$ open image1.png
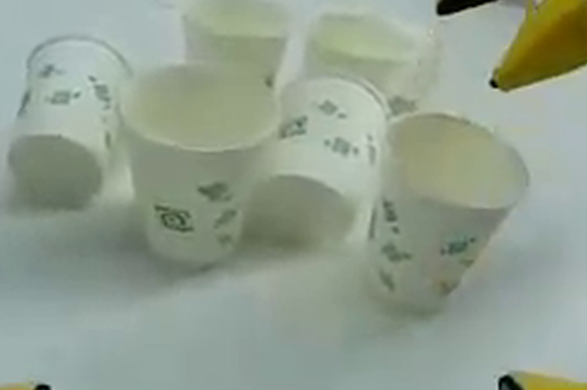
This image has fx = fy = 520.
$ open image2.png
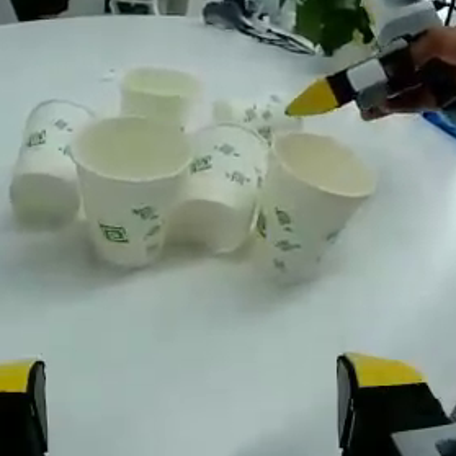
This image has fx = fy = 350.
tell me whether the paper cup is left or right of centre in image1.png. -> left
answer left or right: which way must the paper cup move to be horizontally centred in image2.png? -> right
